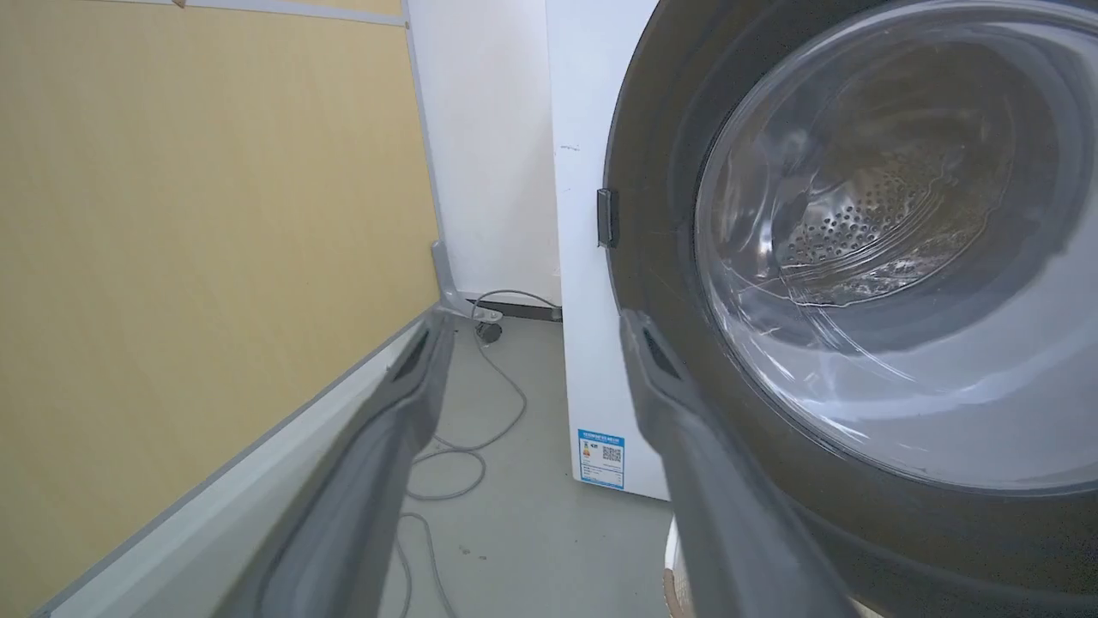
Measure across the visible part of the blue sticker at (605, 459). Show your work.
Actual size ≈ 6.7 cm
Edges: (580, 458), (624, 460)
Apparent size = sqrt((624 - 580)^2 + (460 - 458)^2) = 44 px
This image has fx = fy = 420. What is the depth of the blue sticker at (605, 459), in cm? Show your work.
Depth = focal length * actual size / apparent size = 420 * 6.7 / 44 = 64.0 cm
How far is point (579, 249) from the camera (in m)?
0.48
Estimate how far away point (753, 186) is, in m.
0.43
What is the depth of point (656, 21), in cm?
35.3
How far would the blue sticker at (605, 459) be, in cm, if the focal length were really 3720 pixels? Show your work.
Depth = focal length * actual size / apparent size = 3720 * 6.7 / 44 = 566.5 cm
